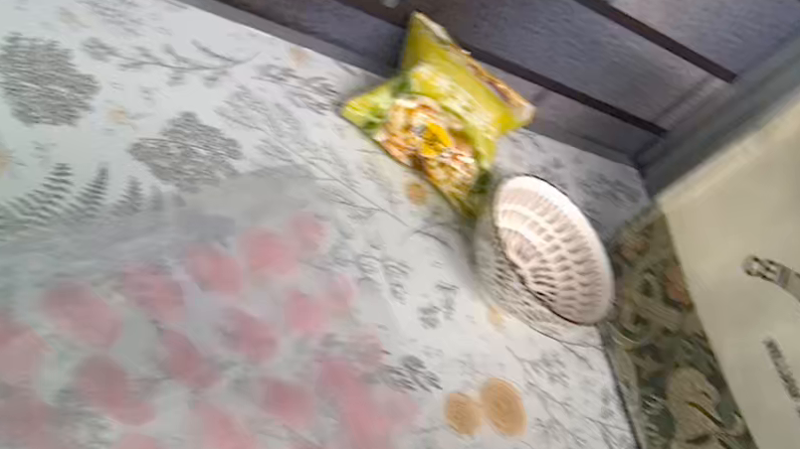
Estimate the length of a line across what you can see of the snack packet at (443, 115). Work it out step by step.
Physical size ≈ 9.3 cm
Edges: (405, 164), (482, 68)
Apparent size = √((482 - 405)² + (164 - 68)²) = 123 px
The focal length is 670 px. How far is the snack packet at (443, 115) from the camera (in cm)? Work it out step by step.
Depth = focal length · physical size / apparent size = 670 · 9.3 / 123 = 50.7 cm
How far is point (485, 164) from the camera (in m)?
0.51
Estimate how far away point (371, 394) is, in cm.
40.8
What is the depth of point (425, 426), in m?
0.42
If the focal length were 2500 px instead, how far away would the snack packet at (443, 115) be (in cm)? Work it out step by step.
Depth = focal length · physical size / apparent size = 2500 · 9.3 / 123 = 189.0 cm
